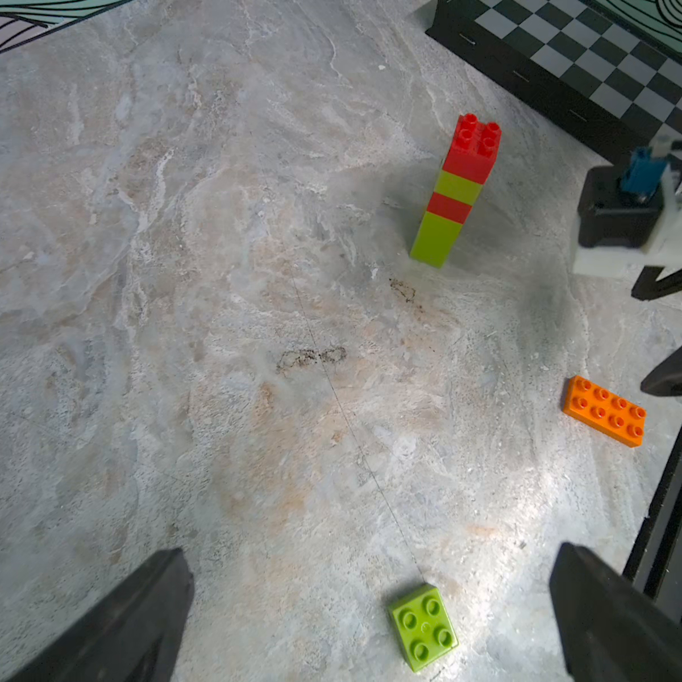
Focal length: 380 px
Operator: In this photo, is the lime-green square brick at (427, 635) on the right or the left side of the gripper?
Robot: right
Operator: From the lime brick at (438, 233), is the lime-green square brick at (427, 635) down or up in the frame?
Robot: down
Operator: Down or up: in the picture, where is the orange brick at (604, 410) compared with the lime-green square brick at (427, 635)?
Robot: up
